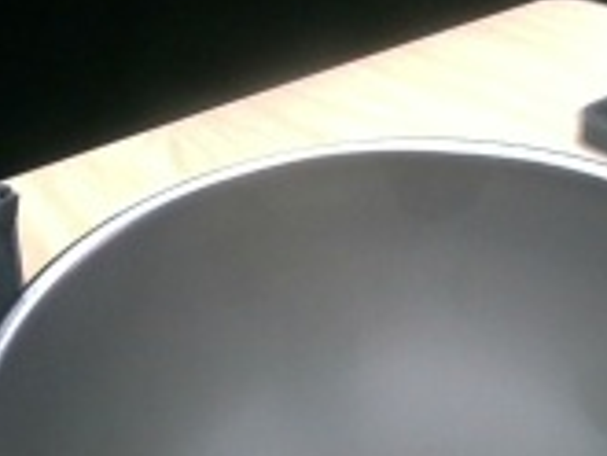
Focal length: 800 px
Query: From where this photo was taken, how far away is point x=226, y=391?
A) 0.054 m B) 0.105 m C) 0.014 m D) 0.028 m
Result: B)
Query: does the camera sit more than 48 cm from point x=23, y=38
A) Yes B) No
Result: A)
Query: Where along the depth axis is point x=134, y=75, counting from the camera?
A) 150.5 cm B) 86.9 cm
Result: B)
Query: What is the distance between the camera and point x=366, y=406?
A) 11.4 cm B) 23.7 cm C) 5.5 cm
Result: A)
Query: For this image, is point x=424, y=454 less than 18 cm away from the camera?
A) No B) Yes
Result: B)
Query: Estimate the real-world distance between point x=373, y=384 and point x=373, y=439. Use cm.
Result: 0.8 cm.
